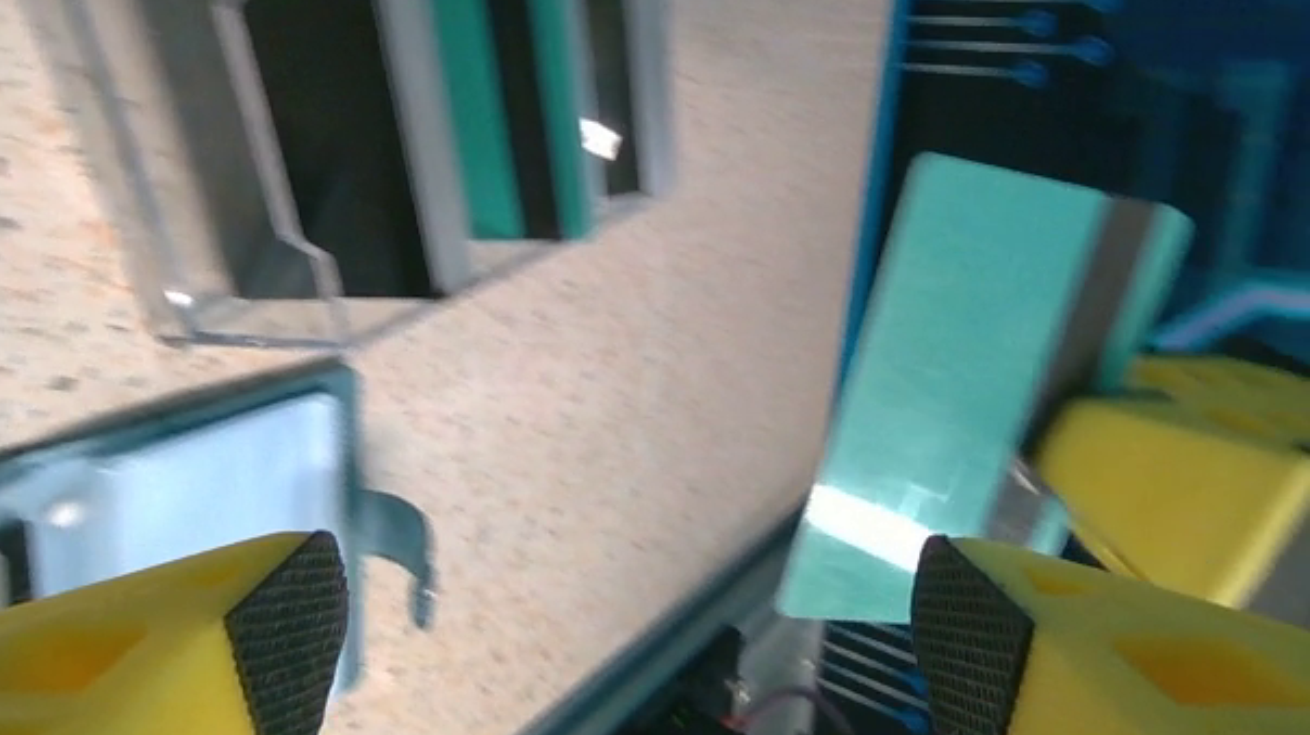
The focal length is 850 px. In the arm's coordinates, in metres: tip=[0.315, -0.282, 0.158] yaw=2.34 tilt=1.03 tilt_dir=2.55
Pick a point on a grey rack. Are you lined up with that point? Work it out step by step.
Grey rack: at (389, 74)
Spot straight below the gripper: (8, 327)
Gap right in the picture ≈ 0.056 m
Gap up in the picture ≈ 0.048 m
Picture right, in the arm's axes = (cos(yaw), sin(yaw)) = (cos(2.34), sin(2.34)) = (-0.696, 0.718)
Picture up, in the arm's axes = (-sin(yaw), cos(yaw)) = (-0.718, -0.696)
Move = gap right * picture right + gap up * picture up = 0.056 * (-0.696, 0.718) + 0.048 * (-0.718, -0.696) = (-0.073, 0.007) m
New position = tip + move = (0.315, -0.282) + (-0.073, 0.007) = (0.242, -0.275) m
Distance to move = sqrt((-0.073)^2 + 0.007^2) = 0.073 m
Lined up (within 0.02 m)? 0.073 >= 0.02, so no
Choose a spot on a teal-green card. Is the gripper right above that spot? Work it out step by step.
Teal-green card: at (491, 53)
Spot straight below the gripper: (8, 327)
Gap right in the picture ≈ 0.088 m
Gap up in the picture ≈ 0.051 m
Picture right, in the arm's axes = (cos(yaw), sin(yaw)) = (cos(2.34), sin(2.34)) = (-0.696, 0.718)
Picture up, in the arm's axes = (-sin(yaw), cos(yaw)) = (-0.718, -0.696)
Move = gap right * picture right + gap up * picture up = 0.088 * (-0.696, 0.718) + 0.051 * (-0.718, -0.696) = (-0.098, 0.028) m
New position = tip + move = (0.315, -0.282) + (-0.098, 0.028) = (0.217, -0.254) m
Distance to move = sqrt((-0.098)^2 + 0.028^2) = 0.102 m
Lined up (within 0.02 m)? 0.102 >= 0.02, so no
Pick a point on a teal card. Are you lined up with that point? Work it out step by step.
Teal card: at (964, 376)
Spot straight below the gripper: (8, 327)
Gap right in the picture ≈ 0.074 m
Gap up in the picture ≈ 0.000 m
Picture right, in the arm's axes = (cos(yaw), sin(yaw)) = (cos(2.34), sin(2.34)) = (-0.696, 0.718)
Picture up, in the arm's axes = (-sin(yaw), cos(yaw)) = (-0.718, -0.696)
Move = gap right * picture right + gap up * picture up = 0.074 * (-0.696, 0.718) + 0.000 * (-0.718, -0.696) = (-0.052, 0.053) m
New position = tip + move = (0.315, -0.282) + (-0.052, 0.053) = (0.263, -0.229) m
Distance to move = sqrt((-0.052)^2 + 0.053^2) = 0.074 m
Lined up (within 0.02 m)? 0.074 >= 0.02, so no
